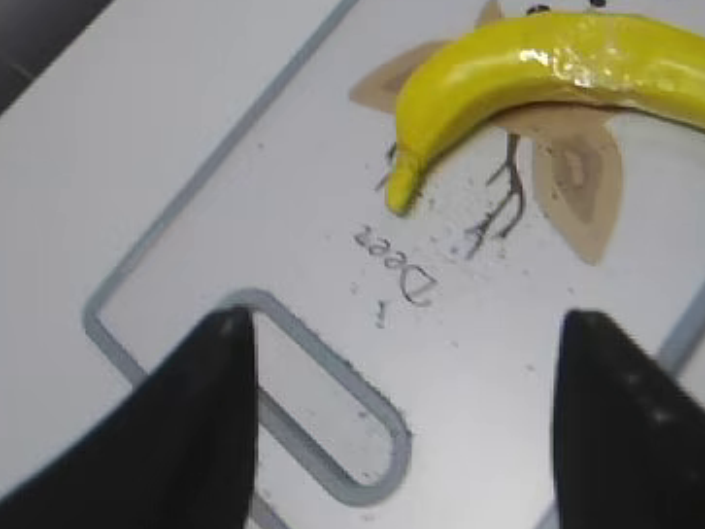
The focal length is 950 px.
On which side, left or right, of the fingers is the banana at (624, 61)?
Right.
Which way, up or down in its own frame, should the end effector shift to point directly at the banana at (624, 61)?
Down.
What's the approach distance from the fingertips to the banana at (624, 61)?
Approximately 27.2 centimeters.
